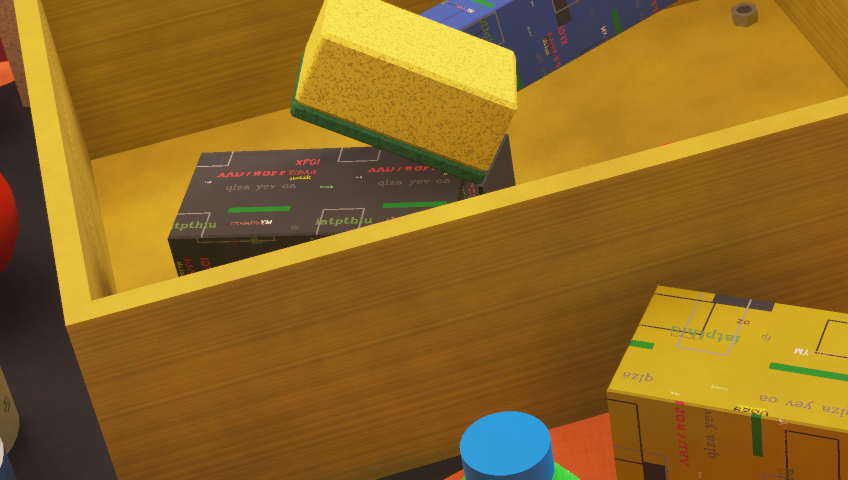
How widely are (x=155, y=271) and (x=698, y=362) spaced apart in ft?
1.034

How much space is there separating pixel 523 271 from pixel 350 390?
0.278 feet

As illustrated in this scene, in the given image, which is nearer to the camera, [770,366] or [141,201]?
[770,366]

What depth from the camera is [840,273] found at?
79.4cm

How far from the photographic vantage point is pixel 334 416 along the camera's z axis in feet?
2.525

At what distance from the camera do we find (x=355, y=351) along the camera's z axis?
75.3cm

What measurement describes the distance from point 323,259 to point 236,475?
10.9 centimetres

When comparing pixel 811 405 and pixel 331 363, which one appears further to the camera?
pixel 331 363

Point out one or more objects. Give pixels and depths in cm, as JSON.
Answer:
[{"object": "nut", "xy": [744, 14], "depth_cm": 101.8}]

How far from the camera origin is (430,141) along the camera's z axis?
0.798 metres

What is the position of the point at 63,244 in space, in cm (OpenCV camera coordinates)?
(-14.2, 0.2, 75.3)

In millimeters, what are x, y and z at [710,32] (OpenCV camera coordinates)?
(153, -111, 1022)

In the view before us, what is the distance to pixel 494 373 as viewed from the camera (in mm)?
778

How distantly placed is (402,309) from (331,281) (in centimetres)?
3.4

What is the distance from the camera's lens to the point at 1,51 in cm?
141.1

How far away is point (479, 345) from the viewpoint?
767 mm

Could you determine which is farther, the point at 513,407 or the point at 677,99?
the point at 677,99

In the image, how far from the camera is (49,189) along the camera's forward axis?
785 millimetres
